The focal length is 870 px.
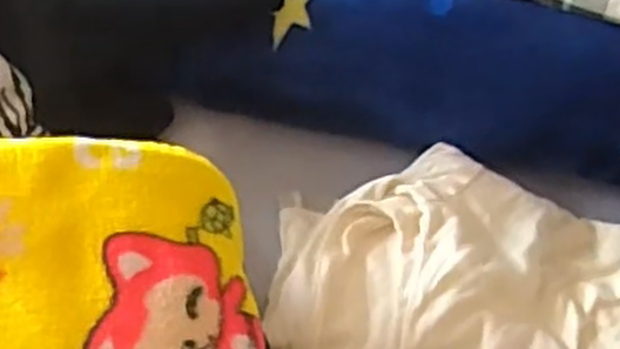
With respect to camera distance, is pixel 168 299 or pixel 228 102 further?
pixel 228 102

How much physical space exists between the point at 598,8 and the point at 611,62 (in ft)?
0.153

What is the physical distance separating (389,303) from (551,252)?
5.97 inches

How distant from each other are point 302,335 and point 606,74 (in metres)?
0.337

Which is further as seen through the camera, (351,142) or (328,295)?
(351,142)

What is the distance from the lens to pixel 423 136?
0.789 metres

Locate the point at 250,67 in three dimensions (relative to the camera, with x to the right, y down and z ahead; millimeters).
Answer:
(-55, -99, 808)

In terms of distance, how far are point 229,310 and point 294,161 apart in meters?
0.311

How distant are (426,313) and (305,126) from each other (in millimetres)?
241

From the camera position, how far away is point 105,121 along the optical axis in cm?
79.0

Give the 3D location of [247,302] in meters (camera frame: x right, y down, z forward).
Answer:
(-0.039, 0.078, 0.535)

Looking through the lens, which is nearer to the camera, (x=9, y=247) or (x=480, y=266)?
(x=9, y=247)

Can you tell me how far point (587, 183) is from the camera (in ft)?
2.662

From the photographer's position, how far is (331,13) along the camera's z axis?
775 mm

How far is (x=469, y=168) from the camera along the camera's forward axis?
767mm

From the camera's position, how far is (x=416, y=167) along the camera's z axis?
30.74 inches

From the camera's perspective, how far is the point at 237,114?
84.7 cm

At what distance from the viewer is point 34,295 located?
1.590 feet

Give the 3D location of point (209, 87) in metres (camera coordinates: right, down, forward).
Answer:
(-0.096, -0.083, 0.831)

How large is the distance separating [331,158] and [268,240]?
111 mm

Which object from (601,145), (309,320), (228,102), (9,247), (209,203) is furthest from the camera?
(228,102)

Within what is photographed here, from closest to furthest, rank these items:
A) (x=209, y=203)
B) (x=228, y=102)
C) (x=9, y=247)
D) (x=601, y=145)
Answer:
1. (x=9, y=247)
2. (x=209, y=203)
3. (x=601, y=145)
4. (x=228, y=102)

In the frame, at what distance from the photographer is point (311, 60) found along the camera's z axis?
0.793 metres
